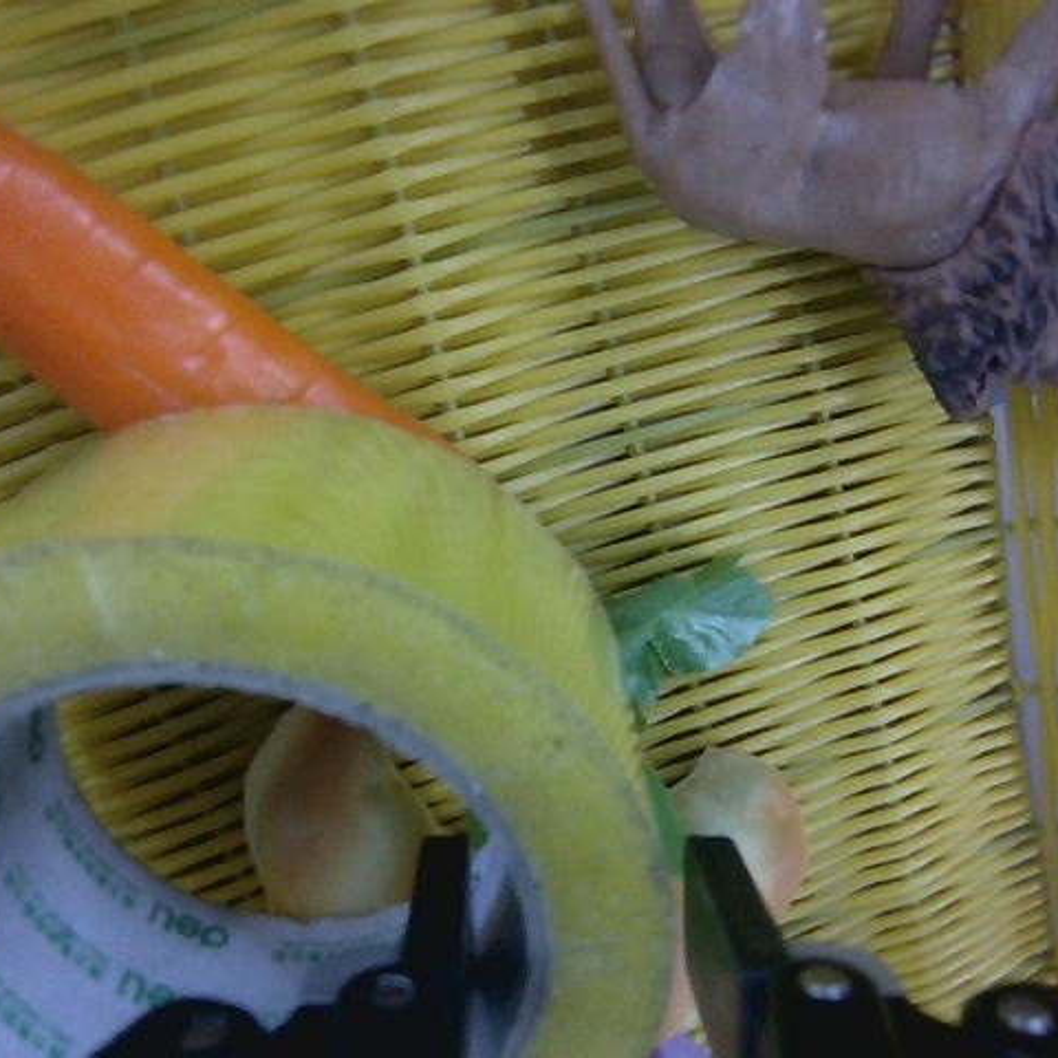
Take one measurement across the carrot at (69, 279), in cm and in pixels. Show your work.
Actual size ≈ 2.7 cm
Endpoints: (14, 354), (124, 206)
Apparent size = √((124 − 14)² + (354 − 206)²) = 184 px
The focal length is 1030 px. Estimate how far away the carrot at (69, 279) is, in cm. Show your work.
Depth = focal length × actual size / apparent size = 1030 × 2.7 / 184 = 15.1 cm
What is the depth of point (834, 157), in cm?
16.4
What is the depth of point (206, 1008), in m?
0.110
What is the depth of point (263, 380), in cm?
15.6
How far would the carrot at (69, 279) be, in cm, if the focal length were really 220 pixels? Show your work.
Depth = focal length × actual size / apparent size = 220 × 2.7 / 184 = 3.2 cm
